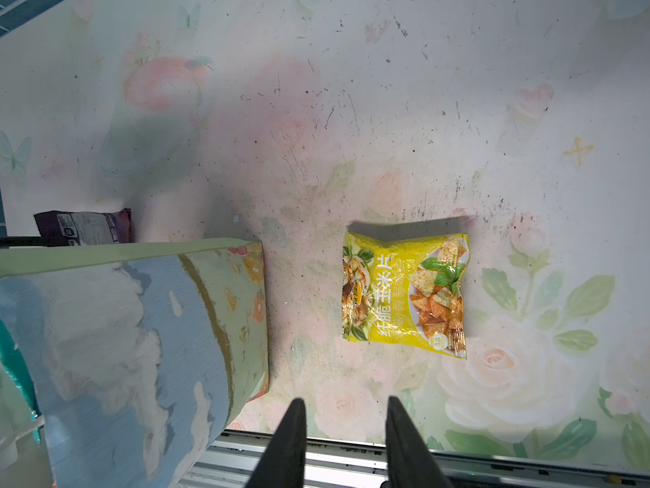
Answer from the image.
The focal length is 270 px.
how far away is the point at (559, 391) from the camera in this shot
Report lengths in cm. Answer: ~27.8cm
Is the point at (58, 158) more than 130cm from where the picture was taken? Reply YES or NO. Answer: NO
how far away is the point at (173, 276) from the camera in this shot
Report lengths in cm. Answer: ~23.4cm
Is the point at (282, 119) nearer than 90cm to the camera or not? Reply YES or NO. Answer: YES
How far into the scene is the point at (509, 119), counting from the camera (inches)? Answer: ~11.4in
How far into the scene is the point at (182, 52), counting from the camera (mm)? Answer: ~444mm
